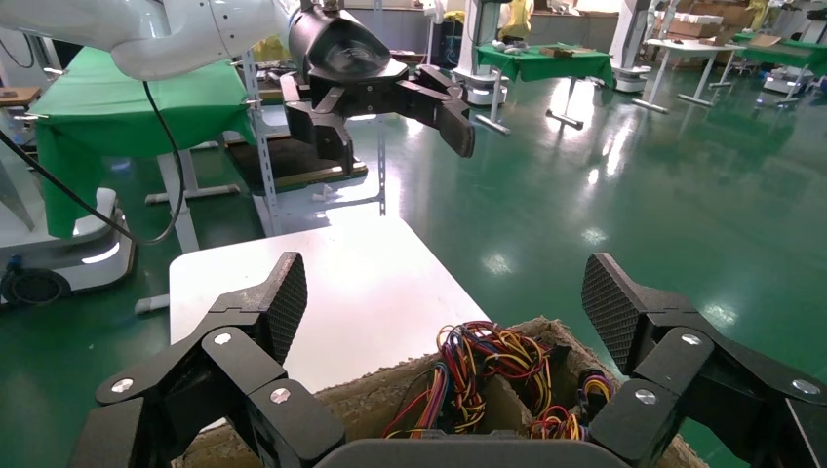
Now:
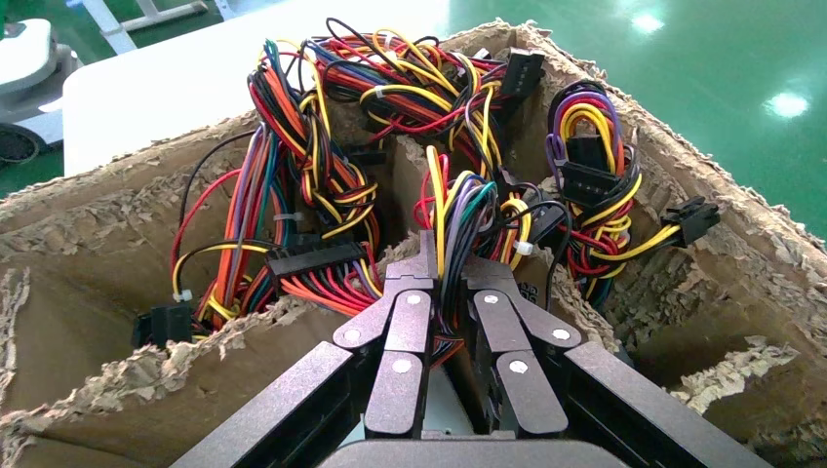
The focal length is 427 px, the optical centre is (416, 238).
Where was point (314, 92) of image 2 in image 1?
[468, 355]
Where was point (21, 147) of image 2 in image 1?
[47, 291]
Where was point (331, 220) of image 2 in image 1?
[462, 419]
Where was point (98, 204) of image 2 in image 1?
[350, 399]
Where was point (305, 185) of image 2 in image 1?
[460, 400]
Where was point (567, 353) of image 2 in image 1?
on the gripper
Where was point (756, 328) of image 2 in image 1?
out of view
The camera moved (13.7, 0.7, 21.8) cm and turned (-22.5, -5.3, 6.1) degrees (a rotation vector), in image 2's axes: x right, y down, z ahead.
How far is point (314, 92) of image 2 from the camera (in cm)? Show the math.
Same point in image 1: (468, 355)
Lens distortion: small
With the camera's turn undone = (468, 355) rotated by (22.5, 5.3, -6.1) degrees = (510, 177)
Parallax in x = 510 − 314 = 196 px
Pixels from centre = 510 − 416 = 94 px
Depth = (focal length × move right − pixels from centre × move ahead) / parallax = (427 × 13.7 − 94 × 21.8) / 196 = (5849.9 − 2049.2) / 196 = 3800.7 / 196 = 19.4 cm
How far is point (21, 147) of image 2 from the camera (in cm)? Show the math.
Same point in image 1: (47, 291)
Lens distortion: small
With the camera's turn undone = (47, 291) rotated by (22.5, 5.3, -6.1) degrees = (106, 158)
Parallax in x = 106 − 21 = 85 px
Pixels from centre = 106 − 416 = -310 px
Depth = (focal length × move right − pixels from centre × move ahead) / parallax = (427 × 13.7 − (-310) × 21.8) / 85 = (5849.9 − (-6758)) / 85 = 12607.9 / 85 = 148.3 cm
